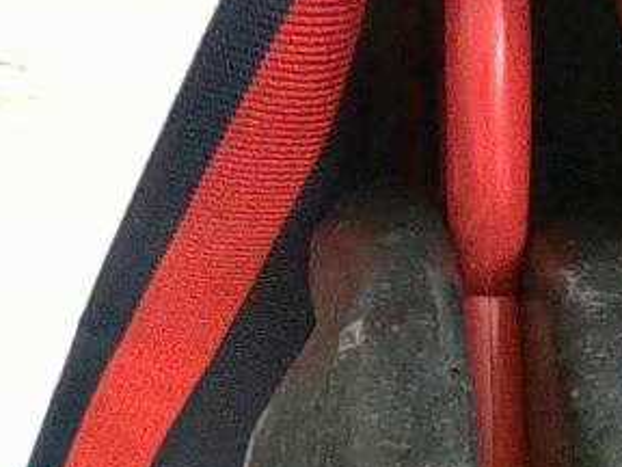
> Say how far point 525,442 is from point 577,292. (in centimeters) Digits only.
1.4
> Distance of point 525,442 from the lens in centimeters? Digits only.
7.4
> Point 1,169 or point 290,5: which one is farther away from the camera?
point 1,169
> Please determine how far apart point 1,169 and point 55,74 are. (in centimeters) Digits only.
17.5
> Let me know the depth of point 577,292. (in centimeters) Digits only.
7.0
